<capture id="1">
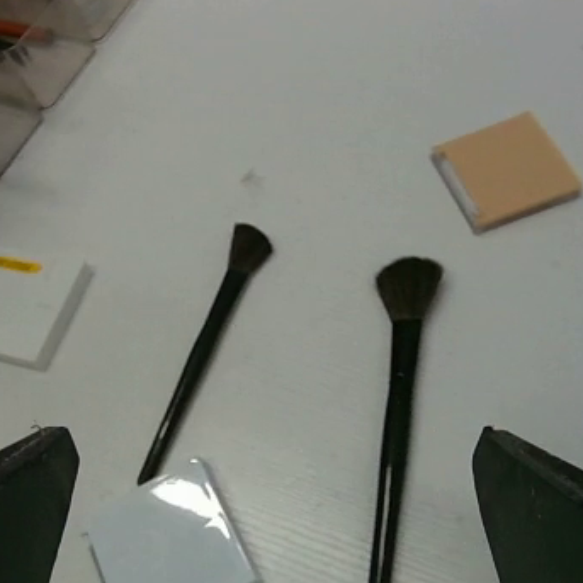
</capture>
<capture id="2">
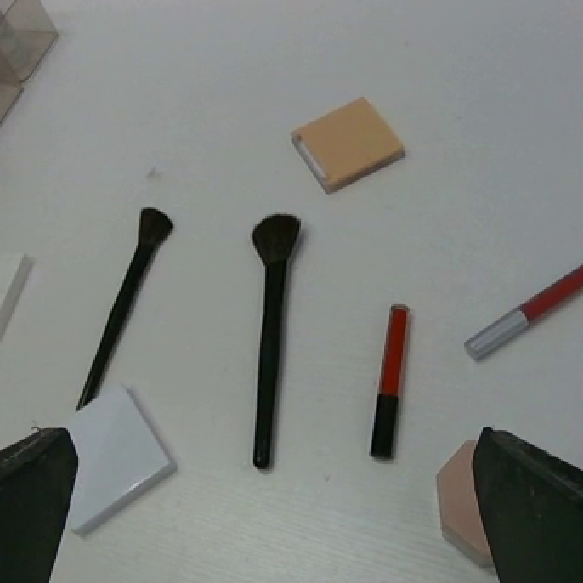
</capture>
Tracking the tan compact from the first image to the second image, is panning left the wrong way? no
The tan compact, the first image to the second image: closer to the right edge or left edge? left edge
